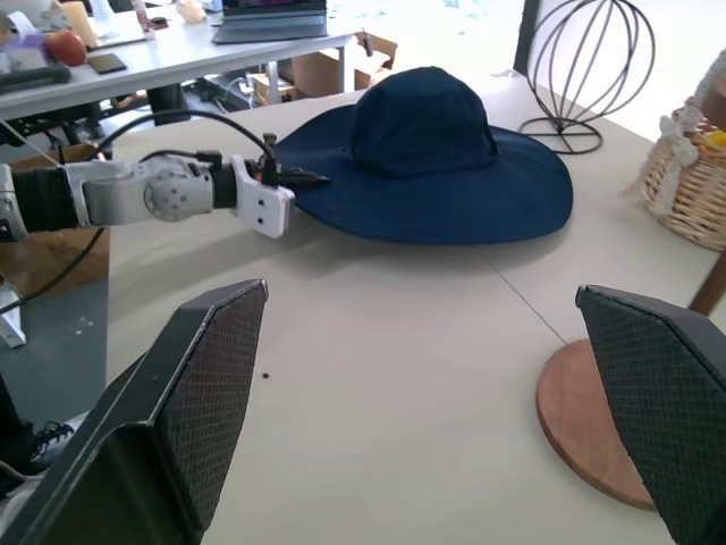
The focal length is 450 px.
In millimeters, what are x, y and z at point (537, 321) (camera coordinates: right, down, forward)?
(168, 46, 414)

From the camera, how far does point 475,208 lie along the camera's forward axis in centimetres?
50.8

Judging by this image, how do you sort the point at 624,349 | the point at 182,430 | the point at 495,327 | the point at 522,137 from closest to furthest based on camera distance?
the point at 182,430, the point at 624,349, the point at 495,327, the point at 522,137

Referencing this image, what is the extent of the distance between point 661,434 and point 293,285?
405mm

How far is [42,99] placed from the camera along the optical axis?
3.494 feet

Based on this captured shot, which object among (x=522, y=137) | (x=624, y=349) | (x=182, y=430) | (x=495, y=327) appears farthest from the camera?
(x=522, y=137)

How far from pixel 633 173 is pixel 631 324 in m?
0.651

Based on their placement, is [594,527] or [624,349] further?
[594,527]

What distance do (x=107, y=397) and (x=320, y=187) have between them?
45.9 cm

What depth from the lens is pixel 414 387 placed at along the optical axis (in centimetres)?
36.5

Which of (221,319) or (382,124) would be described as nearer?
(221,319)

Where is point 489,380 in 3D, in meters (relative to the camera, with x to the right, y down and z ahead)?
(0.109, 0.089, 0.367)

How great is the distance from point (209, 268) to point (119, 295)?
9.2 cm

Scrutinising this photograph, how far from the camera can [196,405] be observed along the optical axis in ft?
0.217

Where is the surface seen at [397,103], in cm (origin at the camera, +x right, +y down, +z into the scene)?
(4.7, -19.5, 51.6)

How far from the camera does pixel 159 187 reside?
40.7 centimetres

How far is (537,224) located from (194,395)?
49.3cm

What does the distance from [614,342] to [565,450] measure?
26.5 centimetres

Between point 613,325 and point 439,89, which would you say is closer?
point 613,325

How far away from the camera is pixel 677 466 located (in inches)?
2.73

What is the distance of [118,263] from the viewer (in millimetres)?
493

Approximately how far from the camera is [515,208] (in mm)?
514

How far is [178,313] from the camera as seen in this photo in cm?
7.6
